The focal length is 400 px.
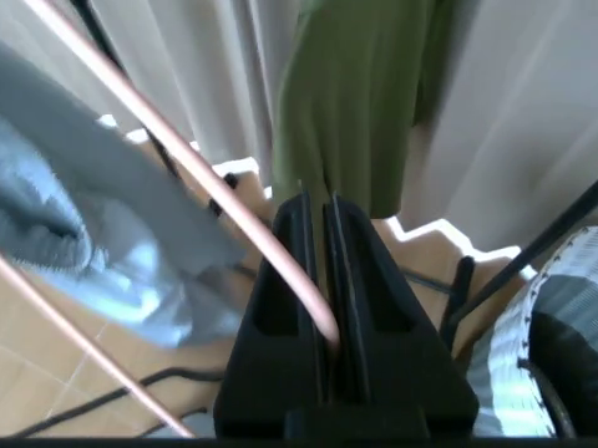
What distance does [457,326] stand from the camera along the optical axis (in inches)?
39.16

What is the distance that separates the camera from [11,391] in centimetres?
107.3

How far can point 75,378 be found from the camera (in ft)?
3.524

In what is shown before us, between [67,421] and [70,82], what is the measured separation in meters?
0.955

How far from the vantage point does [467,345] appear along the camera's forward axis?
0.984 meters

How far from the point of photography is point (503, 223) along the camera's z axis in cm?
94.2

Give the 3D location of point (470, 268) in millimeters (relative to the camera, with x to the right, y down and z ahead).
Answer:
(435, 112, 1043)

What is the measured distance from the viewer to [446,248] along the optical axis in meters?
1.103

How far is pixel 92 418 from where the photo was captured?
103.5 cm

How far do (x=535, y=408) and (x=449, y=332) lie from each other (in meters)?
0.445

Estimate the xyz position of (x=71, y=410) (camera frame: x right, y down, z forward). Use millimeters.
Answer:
(-605, 494, 1046)

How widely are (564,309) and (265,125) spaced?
79.4cm

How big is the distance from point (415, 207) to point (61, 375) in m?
1.052

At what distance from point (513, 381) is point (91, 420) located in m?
1.005

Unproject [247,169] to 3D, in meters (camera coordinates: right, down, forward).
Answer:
(-0.164, -0.170, 1.256)

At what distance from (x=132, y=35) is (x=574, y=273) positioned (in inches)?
40.45

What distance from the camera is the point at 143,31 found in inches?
34.81

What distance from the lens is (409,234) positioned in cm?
113.1
